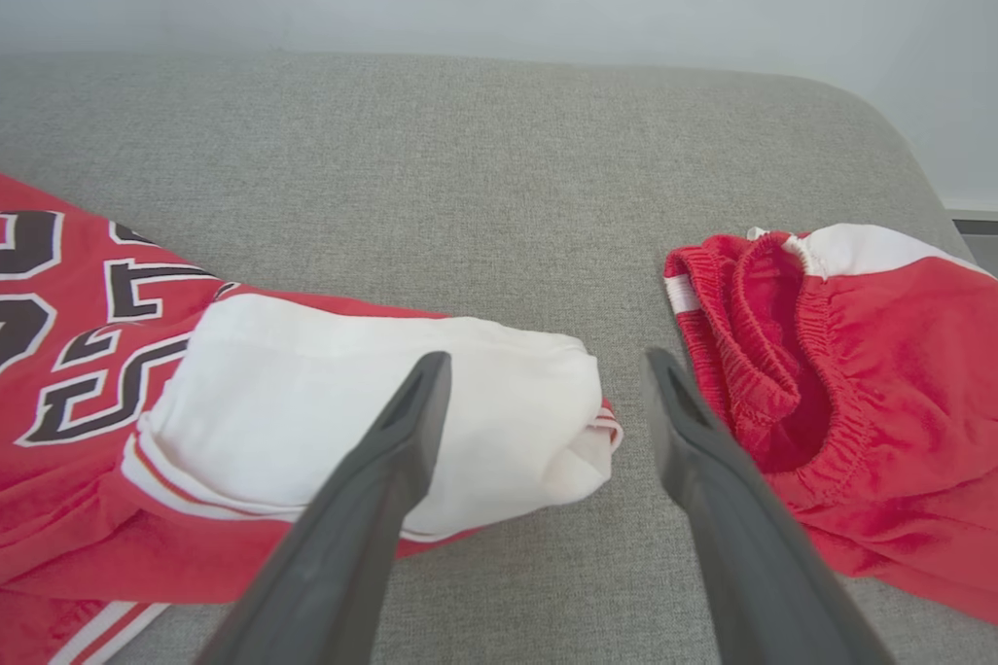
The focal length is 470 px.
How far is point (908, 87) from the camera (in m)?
0.496
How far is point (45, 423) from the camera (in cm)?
15.3
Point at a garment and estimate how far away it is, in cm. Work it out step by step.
Pixel: (853, 337)
Opposite edges: (816, 231), (941, 602)
Apparent size = sqrt((941 - 816)**2 + (602 - 231)**2) = 391 px
Actual size ~ 16.3 cm
Distance from the camera = focal length * actual size / apparent size = 470 * 16.3 / 391 = 19.6 cm
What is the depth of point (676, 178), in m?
0.269
